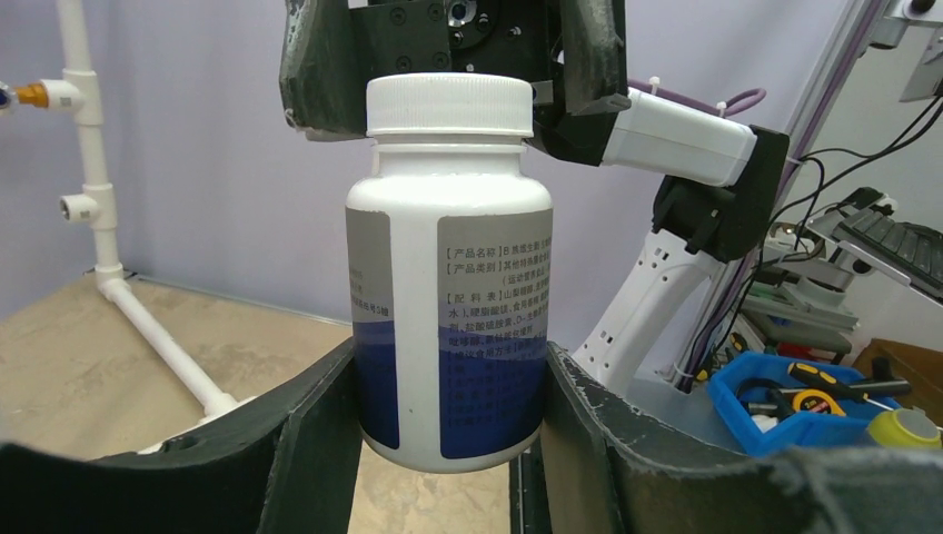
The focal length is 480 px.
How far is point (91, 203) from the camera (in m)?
0.658
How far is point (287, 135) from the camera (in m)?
0.738
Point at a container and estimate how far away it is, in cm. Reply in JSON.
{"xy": [810, 428], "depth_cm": 64.8}
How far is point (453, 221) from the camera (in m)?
0.097
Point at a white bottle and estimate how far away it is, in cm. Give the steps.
Position in the image: (449, 217)
Edges: (449, 73), (449, 472)
Apparent span = 472 - 73 = 399 px
Physical span ≈ 8.7 cm
Distance from the camera = focal length · physical span / apparent span = 480 · 8.7 / 399 = 10.5 cm
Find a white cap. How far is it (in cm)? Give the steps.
Position in the image: (430, 102)
Edges: (367, 104), (531, 105)
Apparent span = √((531 - 367)² + (105 - 104)²) = 164 px
Physical span ≈ 3.6 cm
Distance from the camera = focal length · physical span / apparent span = 480 · 3.6 / 164 = 10.5 cm
